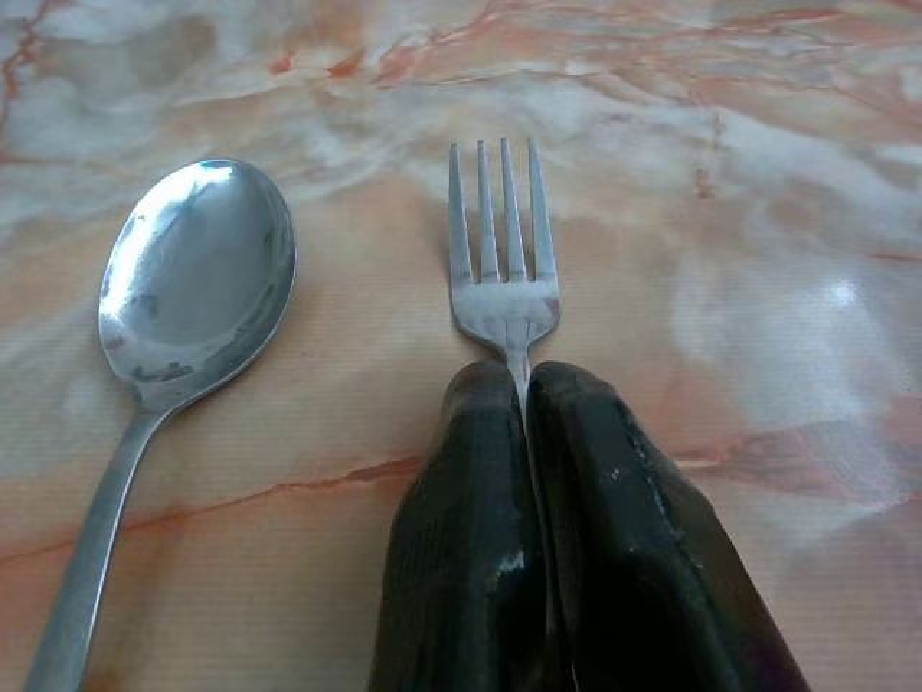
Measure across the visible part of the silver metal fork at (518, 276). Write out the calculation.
True size ≈ 2.3 cm
Edges: (452, 279), (557, 275)
Size in pixels = √((557 − 452)² + (279 − 275)²) = 105 px
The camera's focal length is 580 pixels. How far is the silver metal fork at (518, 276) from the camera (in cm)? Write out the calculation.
Distance from the camera = focal length × true size ÷ size in pixels = 580 × 2.3 ÷ 105 = 12.7 cm
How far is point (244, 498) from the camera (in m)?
0.099
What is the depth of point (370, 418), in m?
0.107
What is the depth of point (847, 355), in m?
0.113
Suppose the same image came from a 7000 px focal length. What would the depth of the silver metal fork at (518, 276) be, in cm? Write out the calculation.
Distance from the camera = focal length × true size ÷ size in pixels = 7000 × 2.3 ÷ 105 = 153.3 cm
